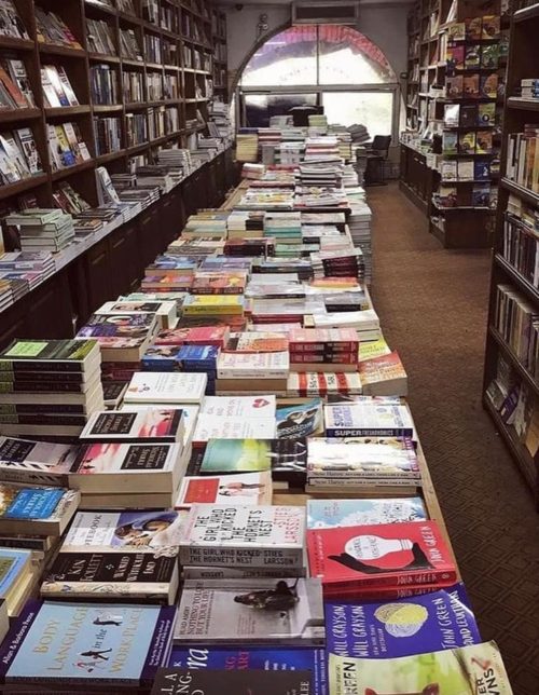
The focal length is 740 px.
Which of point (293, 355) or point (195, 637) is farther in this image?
point (293, 355)

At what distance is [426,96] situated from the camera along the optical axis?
10750 millimetres

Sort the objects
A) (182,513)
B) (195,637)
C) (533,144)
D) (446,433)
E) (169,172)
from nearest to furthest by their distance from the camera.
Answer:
(195,637)
(182,513)
(533,144)
(446,433)
(169,172)

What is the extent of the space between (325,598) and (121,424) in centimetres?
68

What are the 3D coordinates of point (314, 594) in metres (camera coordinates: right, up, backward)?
(0.08, -0.45, -1.35)

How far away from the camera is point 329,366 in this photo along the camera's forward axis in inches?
96.8

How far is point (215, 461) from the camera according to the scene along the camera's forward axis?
1851 mm

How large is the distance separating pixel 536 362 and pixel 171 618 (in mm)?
2350

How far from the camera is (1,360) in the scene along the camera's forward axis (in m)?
1.83

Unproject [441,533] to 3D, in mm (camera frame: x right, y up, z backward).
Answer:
(369, -399, -1587)

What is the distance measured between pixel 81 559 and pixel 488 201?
7.19m

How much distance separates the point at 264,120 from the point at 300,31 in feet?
5.52

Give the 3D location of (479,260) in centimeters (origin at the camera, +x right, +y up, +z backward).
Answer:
(213, 88, -750)

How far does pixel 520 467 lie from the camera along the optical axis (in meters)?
3.39

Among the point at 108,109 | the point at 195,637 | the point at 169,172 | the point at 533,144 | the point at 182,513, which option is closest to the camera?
the point at 195,637

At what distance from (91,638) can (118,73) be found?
17.7 feet

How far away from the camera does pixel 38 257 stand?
3.62 meters

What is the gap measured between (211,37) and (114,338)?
10.3m

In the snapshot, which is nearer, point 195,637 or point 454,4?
point 195,637

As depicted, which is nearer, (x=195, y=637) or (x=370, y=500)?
(x=195, y=637)

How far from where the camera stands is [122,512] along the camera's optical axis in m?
1.64

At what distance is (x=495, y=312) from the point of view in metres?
3.90

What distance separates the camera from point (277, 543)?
4.60ft
